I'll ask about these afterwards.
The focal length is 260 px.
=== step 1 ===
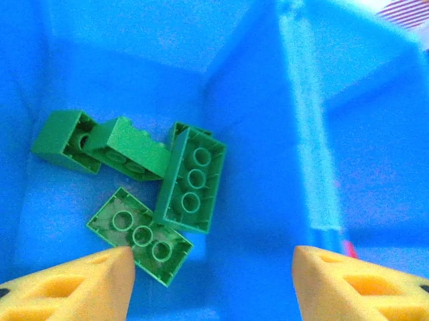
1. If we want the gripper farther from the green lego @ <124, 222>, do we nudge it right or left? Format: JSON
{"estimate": "right"}
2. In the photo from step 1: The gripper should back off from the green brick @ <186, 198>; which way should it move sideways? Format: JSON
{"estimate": "right"}
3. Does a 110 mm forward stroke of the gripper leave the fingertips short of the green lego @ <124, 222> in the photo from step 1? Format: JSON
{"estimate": false}
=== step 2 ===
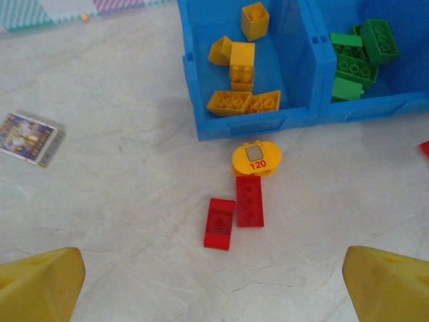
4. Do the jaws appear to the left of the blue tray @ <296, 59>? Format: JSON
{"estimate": true}
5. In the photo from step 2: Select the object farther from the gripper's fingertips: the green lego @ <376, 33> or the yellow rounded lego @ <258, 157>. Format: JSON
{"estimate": "green lego"}
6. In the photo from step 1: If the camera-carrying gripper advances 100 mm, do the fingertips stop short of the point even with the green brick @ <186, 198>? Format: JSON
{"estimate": false}
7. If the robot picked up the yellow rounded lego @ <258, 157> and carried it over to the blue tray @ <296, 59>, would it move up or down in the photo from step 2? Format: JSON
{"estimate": "up"}
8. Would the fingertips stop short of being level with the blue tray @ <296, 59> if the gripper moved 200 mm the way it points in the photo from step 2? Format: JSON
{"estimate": true}
